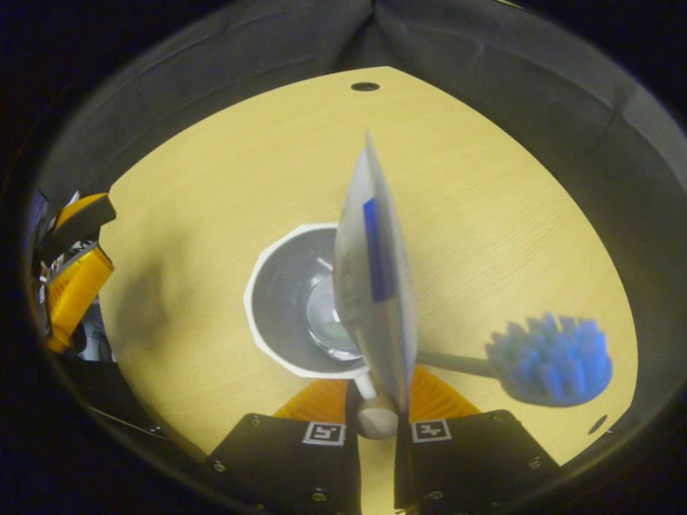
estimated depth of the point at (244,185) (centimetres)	25
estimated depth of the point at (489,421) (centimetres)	5
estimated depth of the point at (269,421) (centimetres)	7
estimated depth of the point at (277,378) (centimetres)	18
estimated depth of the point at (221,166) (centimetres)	27
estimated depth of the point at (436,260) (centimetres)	21
